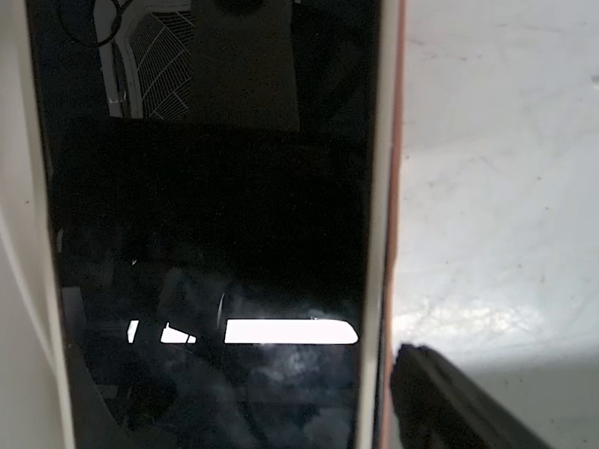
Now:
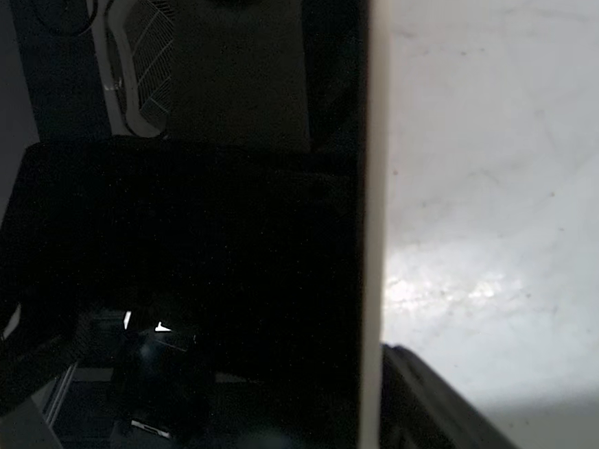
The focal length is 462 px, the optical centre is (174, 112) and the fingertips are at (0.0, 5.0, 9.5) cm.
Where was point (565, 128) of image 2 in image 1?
[548, 122]
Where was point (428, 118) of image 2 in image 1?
[435, 111]
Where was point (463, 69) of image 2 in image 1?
[464, 72]
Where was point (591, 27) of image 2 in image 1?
[569, 39]
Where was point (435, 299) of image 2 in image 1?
[440, 268]
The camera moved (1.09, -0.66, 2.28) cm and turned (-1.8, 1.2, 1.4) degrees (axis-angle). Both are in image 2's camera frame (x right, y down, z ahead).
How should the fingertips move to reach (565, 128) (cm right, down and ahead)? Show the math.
In image 1: (548, 122)
Lens distortion: small
Without the rotation = (548, 122) rotated by (1.8, -1.2, -1.4) degrees = (532, 99)
Shift in x = 532 − 565 = -33 px
Pixels from centre = 532 − 174 = 358 px
Depth = (focal length × move right − pixels from centre × move ahead) ÷ shift = (462 × 1.09 − 358 × 2.28) ÷ (-33) = (503.58 − 816.24) ÷ (-33) = -312.66 ÷ (-33) = 9.5 cm
Right of the camera = (x − centre x) × depth ÷ focal length = (565 − 174) × 9.5 ÷ 462 = 8.0 cm
Down from the camera = (y − centre y) × depth ÷ focal length = (128 − 112) × 9.5 ÷ 462 = 0.3 cm
From the fingertips = (right, down, depth) − fingertips = (8.0, 0.3, 9.5) − (0.0, 5.0, 9.5) = (8.0, -4.7, 0.0) cm
If I closed now, would that point be between the fingertips? no
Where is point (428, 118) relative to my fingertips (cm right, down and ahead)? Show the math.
In image 1: (435, 111)
Lens distortion: small, but non-square pixels can throw off triangulation
Depth ≈ 10.0 cm
Right of the camera = (x − centre x) × depth ÷ focal length = (428 − 174) × 10.0 ÷ 462 = 5.5 cm
Down from the camera = (y − centre y) × depth ÷ focal length = (118 − 112) × 10.0 ÷ 462 = 0.1 cm
From the fingertips = (right, down, depth) − fingertips = (5.5, 0.1, 10.0) − (0.0, 5.0, 9.5) = (5.5, -4.9, 0.5) cm
If I closed now, would that point be between the fingertips? no
